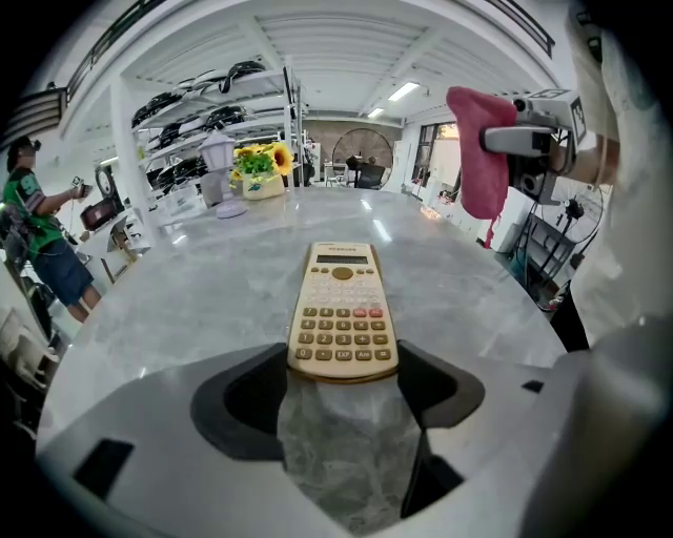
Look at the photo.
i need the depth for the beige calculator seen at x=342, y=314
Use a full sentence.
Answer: Looking through the camera, the beige calculator seen at x=342, y=314 is about 0.118 m away.
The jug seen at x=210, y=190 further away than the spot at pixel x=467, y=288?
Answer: yep
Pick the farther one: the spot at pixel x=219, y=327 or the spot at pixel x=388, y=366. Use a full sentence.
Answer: From the camera's viewpoint, the farther of the spot at pixel x=219, y=327 and the spot at pixel x=388, y=366 is the spot at pixel x=219, y=327.
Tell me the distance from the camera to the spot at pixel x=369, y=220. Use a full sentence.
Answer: The z-distance from the camera to the spot at pixel x=369, y=220 is 0.320 m.
